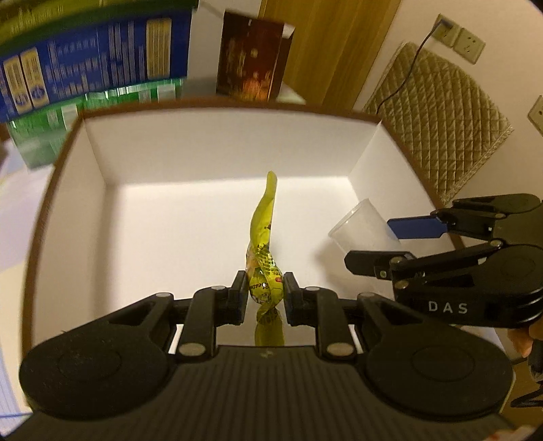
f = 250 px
Q1. Please report the distance between the lens and the point at (443, 240). I need it in millimetres.
A1. 206 mm

Q2. Please report the distance between the lens and the point at (61, 144). I need it in millimetres.
A2. 247 mm

Q3. Please report the distance between the lens and the point at (62, 297). I need it in millimetres.
A3. 133 mm

Q4. Please report the distance between the lens and the point at (241, 244). I need it in millimetres.
A4. 271 mm

Q5. Please report the distance between the lens and the point at (144, 394). I need it in millimetres.
A5. 41 mm

